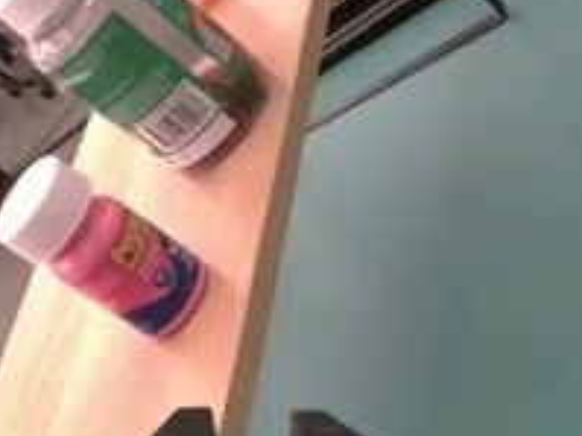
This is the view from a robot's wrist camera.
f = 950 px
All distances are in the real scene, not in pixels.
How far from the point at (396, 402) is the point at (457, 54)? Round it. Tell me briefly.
Close to 24 centimeters.
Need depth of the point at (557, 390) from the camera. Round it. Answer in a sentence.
That's 42 centimeters.
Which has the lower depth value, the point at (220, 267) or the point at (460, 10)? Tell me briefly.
The point at (220, 267).
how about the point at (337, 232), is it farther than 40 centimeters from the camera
Yes.
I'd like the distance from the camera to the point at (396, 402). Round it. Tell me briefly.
49 centimeters, roughly.
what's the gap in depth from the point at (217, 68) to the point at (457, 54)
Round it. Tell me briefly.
Close to 20 centimeters.
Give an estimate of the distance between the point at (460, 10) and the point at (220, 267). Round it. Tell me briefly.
Roughly 33 centimeters in a straight line.
